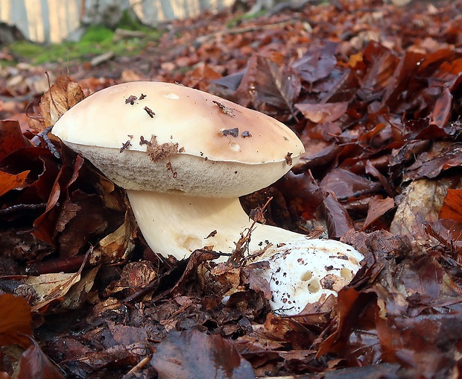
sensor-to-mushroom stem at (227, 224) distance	307 millimetres.
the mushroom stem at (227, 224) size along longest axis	124 millimetres.
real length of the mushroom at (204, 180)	151 millimetres.
